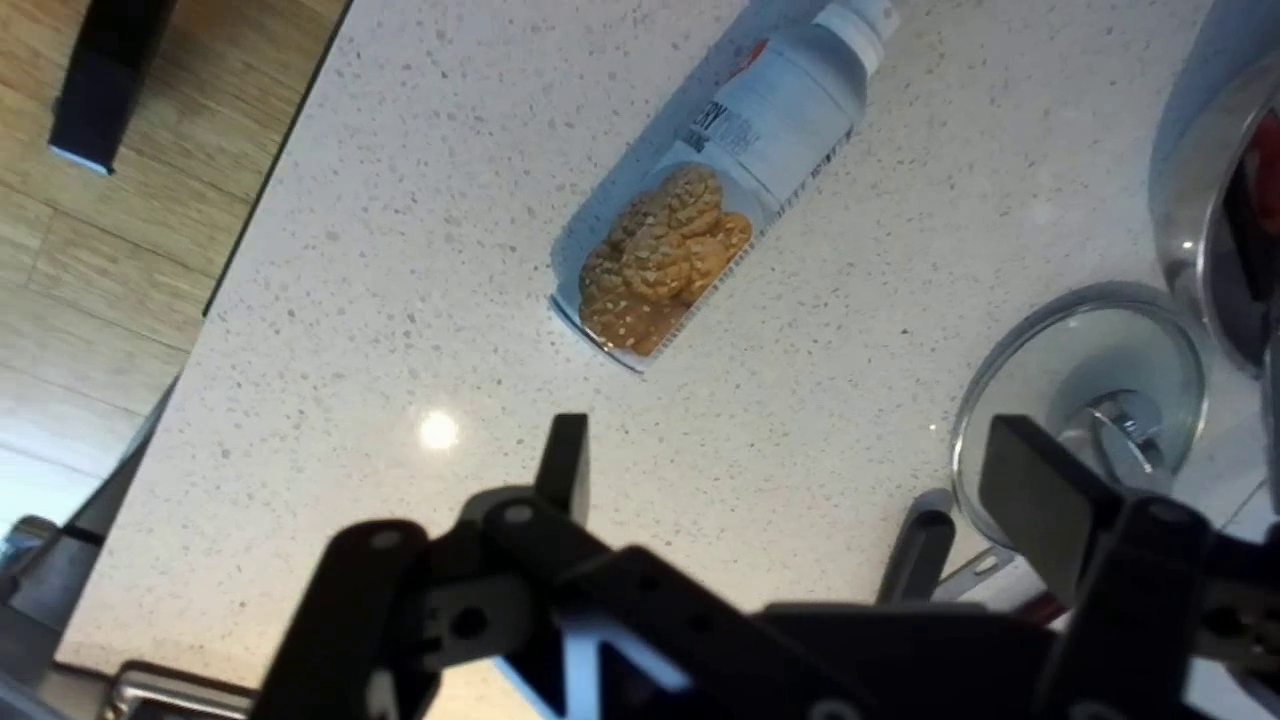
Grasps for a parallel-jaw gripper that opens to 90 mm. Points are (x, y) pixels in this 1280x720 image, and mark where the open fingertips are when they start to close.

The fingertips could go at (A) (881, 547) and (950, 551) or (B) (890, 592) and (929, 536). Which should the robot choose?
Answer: A

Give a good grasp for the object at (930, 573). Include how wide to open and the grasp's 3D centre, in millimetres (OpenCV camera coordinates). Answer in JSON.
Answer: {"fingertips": [[876, 545], [953, 553]], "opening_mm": 57, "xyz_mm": [171, 119, 464]}

